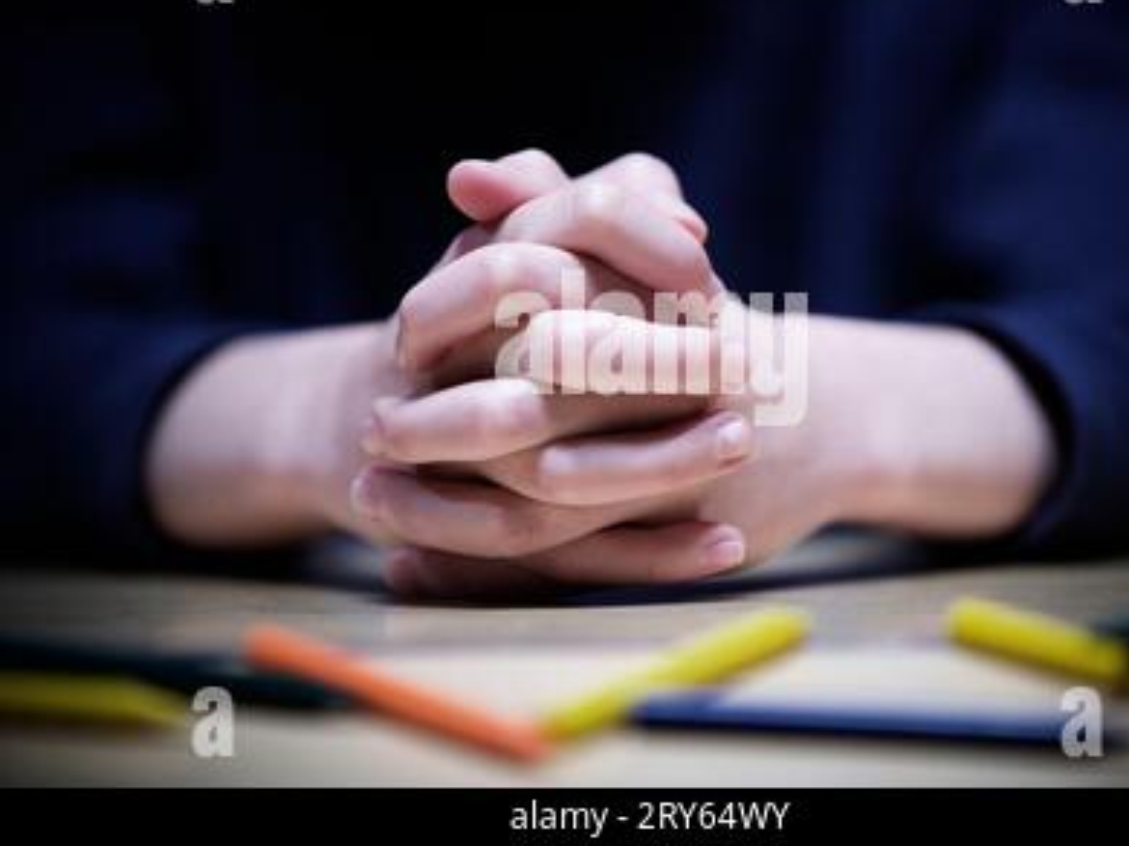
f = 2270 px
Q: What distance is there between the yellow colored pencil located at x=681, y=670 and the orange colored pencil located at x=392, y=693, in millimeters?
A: roughly 74 mm
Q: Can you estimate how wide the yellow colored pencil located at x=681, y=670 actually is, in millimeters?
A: Around 11 mm across.
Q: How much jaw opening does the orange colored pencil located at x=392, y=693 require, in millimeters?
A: It's about 9 mm across.
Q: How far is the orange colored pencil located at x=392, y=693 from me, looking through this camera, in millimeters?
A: Around 557 mm.
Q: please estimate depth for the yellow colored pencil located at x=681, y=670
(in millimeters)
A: About 577 mm from the camera.
